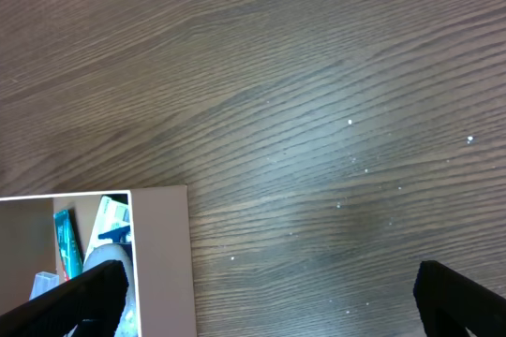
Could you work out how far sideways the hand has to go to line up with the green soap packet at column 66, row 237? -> Looks like 23.8 centimetres left.
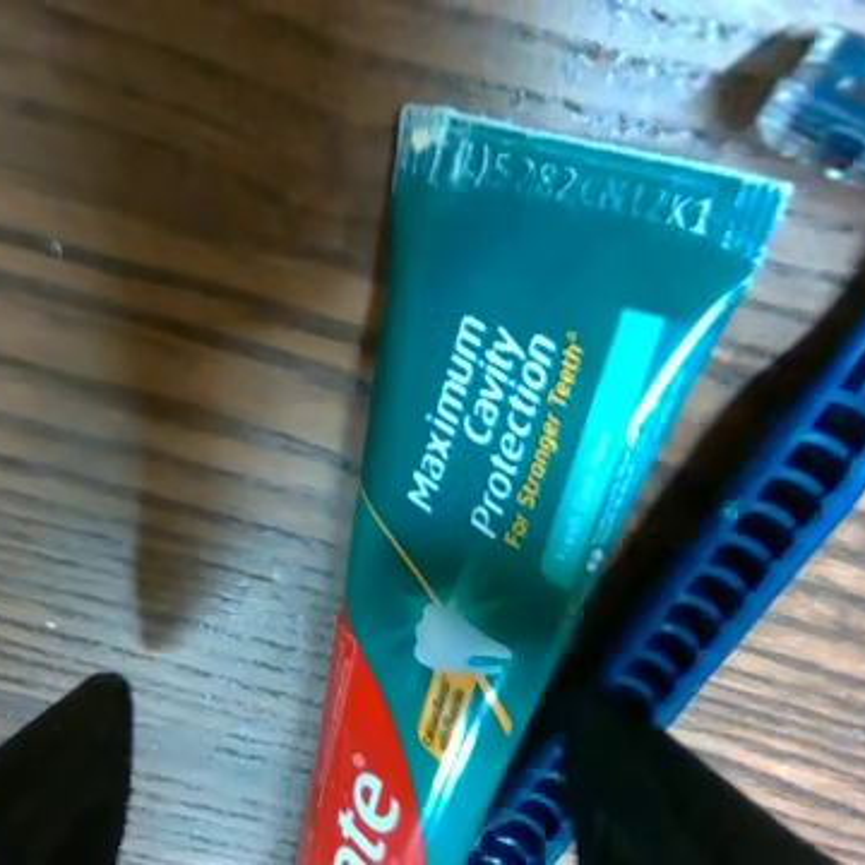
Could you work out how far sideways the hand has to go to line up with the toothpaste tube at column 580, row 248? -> Looks like 2.1 centimetres right.
